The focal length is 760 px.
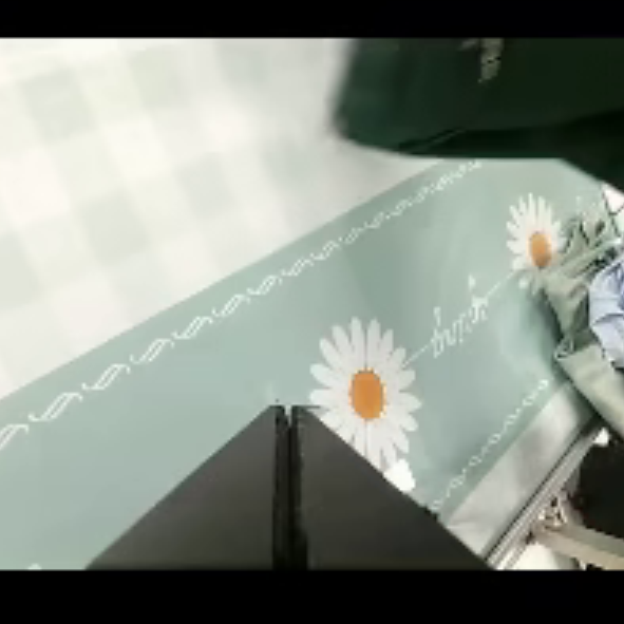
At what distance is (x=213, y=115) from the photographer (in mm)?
528

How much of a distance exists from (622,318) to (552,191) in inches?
6.60

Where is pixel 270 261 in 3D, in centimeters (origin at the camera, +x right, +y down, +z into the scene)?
(-2.9, -3.6, 54.2)

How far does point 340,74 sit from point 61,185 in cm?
28.0

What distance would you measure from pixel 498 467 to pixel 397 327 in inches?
6.74

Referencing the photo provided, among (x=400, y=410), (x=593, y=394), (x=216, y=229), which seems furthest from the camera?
(x=593, y=394)

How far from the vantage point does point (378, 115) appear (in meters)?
0.623

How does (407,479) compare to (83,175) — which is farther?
(407,479)

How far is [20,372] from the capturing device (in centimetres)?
40.7

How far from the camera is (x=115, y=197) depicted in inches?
18.27

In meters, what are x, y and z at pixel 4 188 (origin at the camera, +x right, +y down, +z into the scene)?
(-0.169, -0.068, 0.417)

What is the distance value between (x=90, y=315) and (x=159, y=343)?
0.049 meters

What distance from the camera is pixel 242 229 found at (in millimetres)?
529

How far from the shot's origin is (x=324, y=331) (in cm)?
56.6

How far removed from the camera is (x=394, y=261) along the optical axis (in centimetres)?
63.5

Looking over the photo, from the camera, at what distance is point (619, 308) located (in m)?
0.757

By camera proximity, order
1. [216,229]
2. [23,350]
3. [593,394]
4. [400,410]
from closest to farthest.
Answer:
1. [23,350]
2. [216,229]
3. [400,410]
4. [593,394]

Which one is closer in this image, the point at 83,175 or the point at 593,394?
the point at 83,175

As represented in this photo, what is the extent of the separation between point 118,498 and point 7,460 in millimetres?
68

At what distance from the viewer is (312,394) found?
54.7 cm

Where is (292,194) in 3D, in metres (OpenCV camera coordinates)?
(-0.014, -0.088, 0.568)

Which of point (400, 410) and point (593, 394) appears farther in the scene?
point (593, 394)

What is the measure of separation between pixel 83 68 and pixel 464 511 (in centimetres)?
45.1
